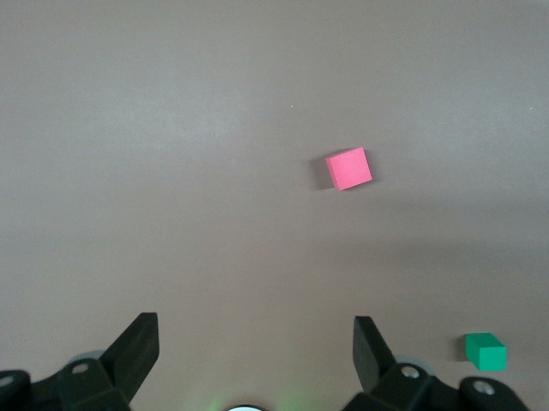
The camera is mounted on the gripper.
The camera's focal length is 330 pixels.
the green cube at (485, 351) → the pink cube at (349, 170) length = 438mm
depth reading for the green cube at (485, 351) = 628mm
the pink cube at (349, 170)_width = 65mm
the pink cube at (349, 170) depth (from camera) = 569mm
